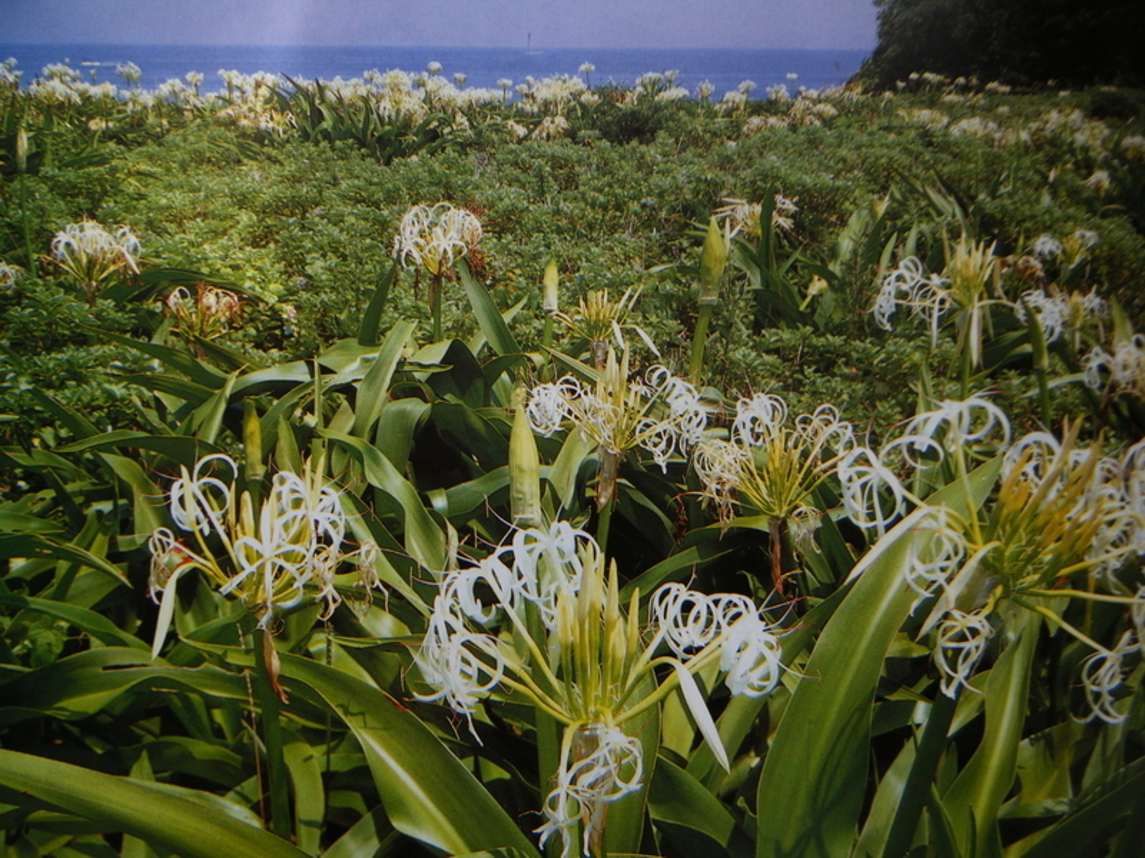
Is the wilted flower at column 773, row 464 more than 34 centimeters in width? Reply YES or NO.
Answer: NO
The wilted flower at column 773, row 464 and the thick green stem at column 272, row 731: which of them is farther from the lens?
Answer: The wilted flower is more distant.
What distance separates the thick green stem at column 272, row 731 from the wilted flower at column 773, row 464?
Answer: Around 0.524 meters, point to point.
